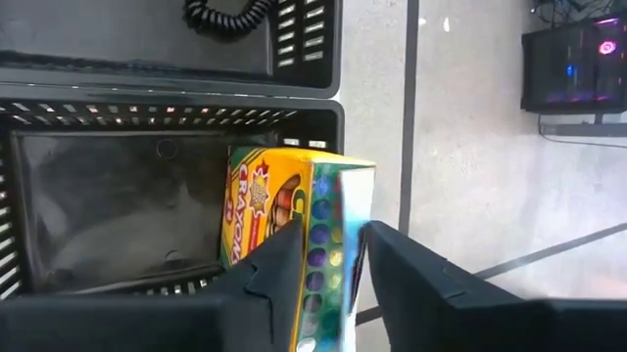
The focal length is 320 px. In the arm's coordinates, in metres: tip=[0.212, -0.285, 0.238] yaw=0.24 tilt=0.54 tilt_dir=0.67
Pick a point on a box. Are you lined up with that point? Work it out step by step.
Box: pixel (284, 181)
Where the gripper would land: (342, 232)
Gap right in the picture ~ -0.014 m
Gap up in the picture ~ 0.016 m
Picture right, in the arm's axes = (cos(yaw), sin(yaw)) = (cos(0.24), sin(0.24)) = (0.971, 0.238)
Picture up, in the arm's axes = (-sin(yaw), cos(yaw)) = (-0.238, 0.971)
Move = gap right * picture right + gap up * picture up = -0.014 * (0.971, 0.238) + 0.016 * (-0.238, 0.971) = (-0.017, 0.012) m
Target = tip + move = (0.212, -0.285) + (-0.017, 0.012) = (0.195, -0.273) m
Length of the move = sqrt((-0.017)**2 + 0.012**2) = 0.021 m
Lined up (within 0.02 m)? 0.021 >= 0.02, so no
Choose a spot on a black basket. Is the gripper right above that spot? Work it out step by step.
Black basket: pixel (120, 44)
Where the gripper would land: (342, 232)
Gap right in the picture ~ -0.066 m
Gap up in the picture ~ 0.077 m
Picture right, in the arm's axes = (cos(yaw), sin(yaw)) = (cos(0.24), sin(0.24)) = (0.971, 0.238)
Picture up, in the arm's axes = (-sin(yaw), cos(yaw)) = (-0.238, 0.971)
Move = gap right * picture right + gap up * picture up = -0.066 * (0.971, 0.238) + 0.077 * (-0.238, 0.971) = (-0.082, 0.059) m
Target = tip + move = (0.212, -0.285) + (-0.082, 0.059) = (0.130, -0.226) m
Length of the move = sqrt((-0.082)**2 + 0.059**2) = 0.101 m
Lined up (within 0.02 m)? 0.101 >= 0.02, so no
